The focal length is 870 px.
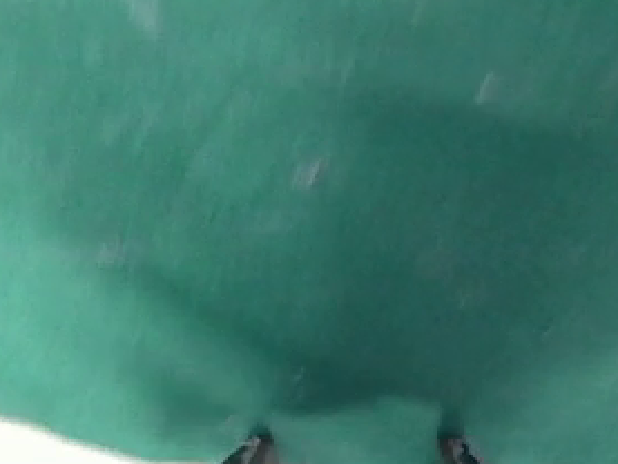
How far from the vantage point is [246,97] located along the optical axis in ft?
0.33

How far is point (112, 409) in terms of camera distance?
0.526 ft

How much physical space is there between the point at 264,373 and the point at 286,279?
24mm

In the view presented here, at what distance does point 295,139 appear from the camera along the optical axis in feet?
0.34

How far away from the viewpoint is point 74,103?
0.11 m

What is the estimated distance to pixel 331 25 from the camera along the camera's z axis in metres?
0.09

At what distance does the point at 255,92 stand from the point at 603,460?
0.266ft

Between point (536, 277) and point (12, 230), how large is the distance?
75mm

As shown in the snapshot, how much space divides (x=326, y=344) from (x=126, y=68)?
0.165 feet

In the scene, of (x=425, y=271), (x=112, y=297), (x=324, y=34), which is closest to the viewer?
(x=324, y=34)

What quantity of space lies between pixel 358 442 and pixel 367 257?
4.6 centimetres

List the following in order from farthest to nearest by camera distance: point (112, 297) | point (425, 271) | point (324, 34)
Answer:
point (112, 297) > point (425, 271) > point (324, 34)

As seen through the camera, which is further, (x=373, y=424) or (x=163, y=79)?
(x=373, y=424)

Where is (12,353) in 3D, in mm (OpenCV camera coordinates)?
(-51, 21, 154)

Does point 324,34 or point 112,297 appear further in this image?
point 112,297

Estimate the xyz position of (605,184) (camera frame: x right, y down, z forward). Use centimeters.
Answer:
(3.3, -0.5, 9.6)

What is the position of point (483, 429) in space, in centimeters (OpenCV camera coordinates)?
(2.8, 3.2, 13.5)

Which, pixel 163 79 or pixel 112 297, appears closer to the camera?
pixel 163 79

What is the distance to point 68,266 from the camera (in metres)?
0.13

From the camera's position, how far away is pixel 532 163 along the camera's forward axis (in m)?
0.10

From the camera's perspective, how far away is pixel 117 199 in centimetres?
12.0

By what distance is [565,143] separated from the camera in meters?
0.09

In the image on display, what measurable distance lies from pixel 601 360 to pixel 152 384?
76mm
